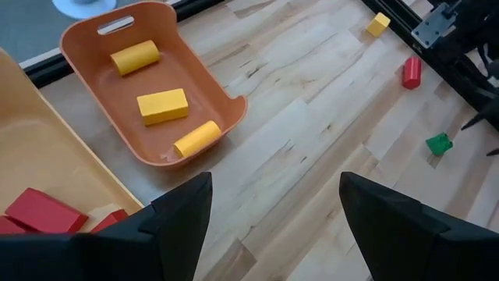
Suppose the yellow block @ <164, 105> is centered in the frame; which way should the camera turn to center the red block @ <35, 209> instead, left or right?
left
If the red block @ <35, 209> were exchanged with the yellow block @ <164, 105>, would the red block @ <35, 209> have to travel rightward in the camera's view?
yes
